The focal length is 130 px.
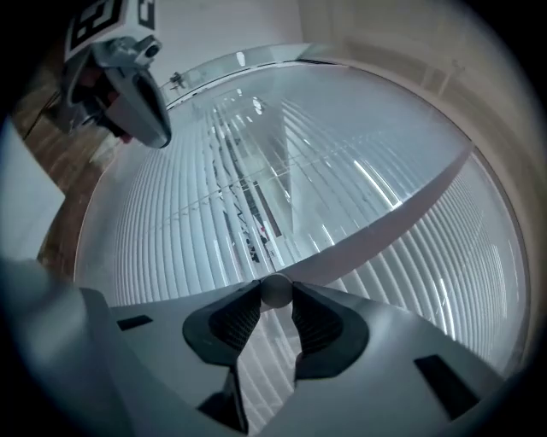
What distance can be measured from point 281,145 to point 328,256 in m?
0.212

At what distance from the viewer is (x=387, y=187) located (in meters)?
0.156

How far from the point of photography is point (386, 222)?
127 mm

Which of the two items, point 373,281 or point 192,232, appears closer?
point 373,281

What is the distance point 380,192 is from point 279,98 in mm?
419

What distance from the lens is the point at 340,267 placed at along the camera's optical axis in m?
0.117

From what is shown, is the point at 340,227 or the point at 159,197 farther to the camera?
the point at 159,197

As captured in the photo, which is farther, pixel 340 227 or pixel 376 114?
pixel 376 114

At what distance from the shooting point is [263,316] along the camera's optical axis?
4.38 inches

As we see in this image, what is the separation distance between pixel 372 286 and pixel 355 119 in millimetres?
350

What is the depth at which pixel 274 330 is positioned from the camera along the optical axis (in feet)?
0.344

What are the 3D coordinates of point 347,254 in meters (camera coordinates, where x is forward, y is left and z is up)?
(0.121, -0.076, -0.040)

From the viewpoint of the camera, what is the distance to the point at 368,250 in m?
0.119

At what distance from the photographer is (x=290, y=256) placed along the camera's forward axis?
0.140m

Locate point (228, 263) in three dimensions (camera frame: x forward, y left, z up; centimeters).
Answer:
(14.6, 5.5, -5.6)

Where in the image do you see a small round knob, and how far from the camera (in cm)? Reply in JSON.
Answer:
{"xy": [276, 290], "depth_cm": 11.1}

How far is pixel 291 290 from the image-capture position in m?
0.109

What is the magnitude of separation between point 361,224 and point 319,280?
0.085 meters
